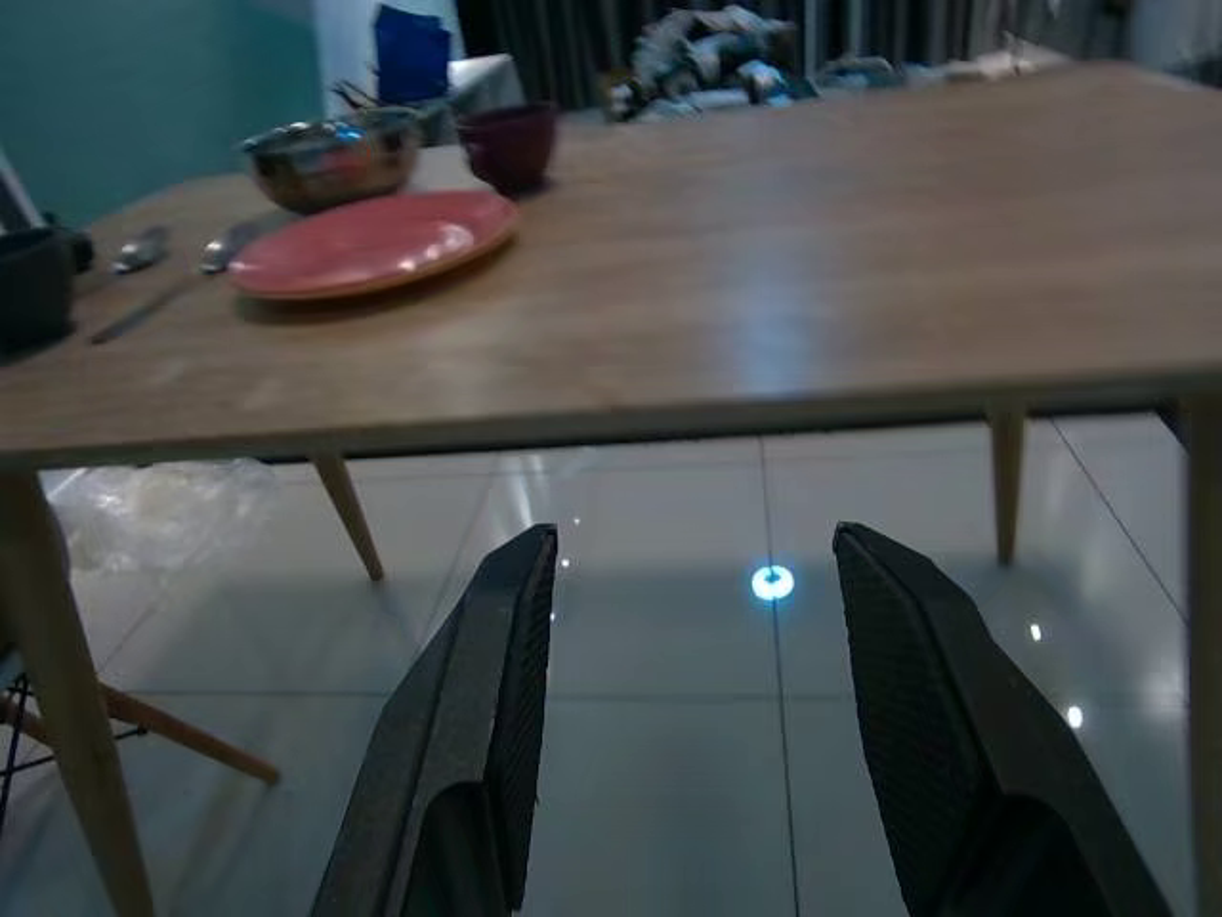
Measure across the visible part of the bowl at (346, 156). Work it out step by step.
True size ≈ 15.9 cm
Endpoints: (255, 180), (418, 139)
Size in pixels = √((418 - 255)² + (180 - 139)²) = 168 px
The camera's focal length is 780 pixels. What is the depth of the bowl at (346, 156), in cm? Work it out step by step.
Distance from the camera = focal length · true size / size in pixels = 780 · 15.9 / 168 = 73.8 cm
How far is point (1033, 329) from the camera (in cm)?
39.8
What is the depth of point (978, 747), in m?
0.069
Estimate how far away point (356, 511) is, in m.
1.320
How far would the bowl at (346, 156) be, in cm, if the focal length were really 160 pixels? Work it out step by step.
Distance from the camera = focal length · true size / size in pixels = 160 · 15.9 / 168 = 15.1 cm
